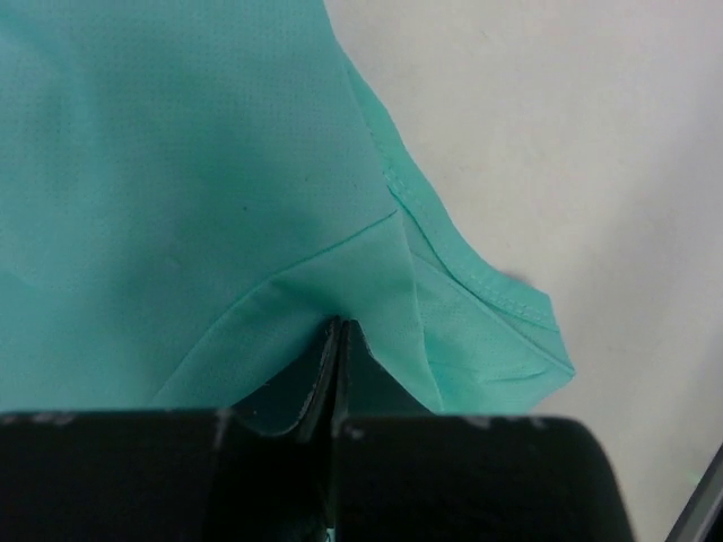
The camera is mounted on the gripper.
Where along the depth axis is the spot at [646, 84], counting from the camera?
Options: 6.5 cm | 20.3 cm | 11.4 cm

20.3 cm

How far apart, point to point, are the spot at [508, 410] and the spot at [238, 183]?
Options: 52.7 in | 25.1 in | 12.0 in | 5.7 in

5.7 in

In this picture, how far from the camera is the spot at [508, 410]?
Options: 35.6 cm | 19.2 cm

19.2 cm

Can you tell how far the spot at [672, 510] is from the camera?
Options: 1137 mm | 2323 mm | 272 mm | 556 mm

272 mm

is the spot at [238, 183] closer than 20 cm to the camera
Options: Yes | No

Yes

